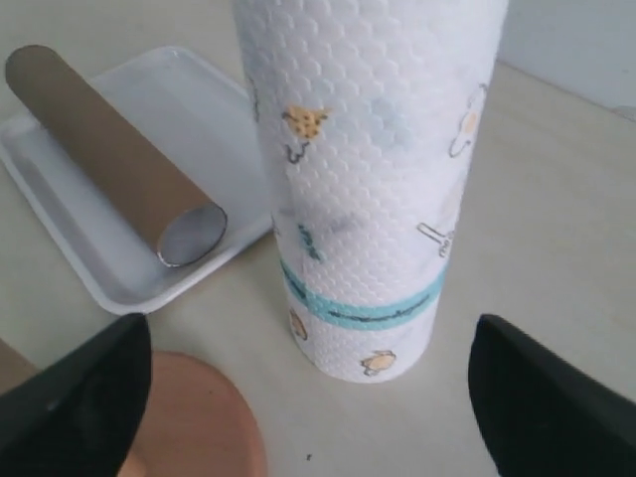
| the cardboard tube at x=182, y=224 lateral displacement from the jaws | 3.2 inches left. |
| fingertip distance (the white tray at x=182, y=103) | 14.9 inches. |
| sideways offset of the paper towel roll at x=368, y=88 from fingertips | 0.6 inches right. |
| forward gap from the fingertips along the tool axis to the cardboard tube at x=182, y=224 | 7.4 inches. |
| Image up/down needed from the gripper axis for the paper towel roll at x=368, y=88 | Up. |
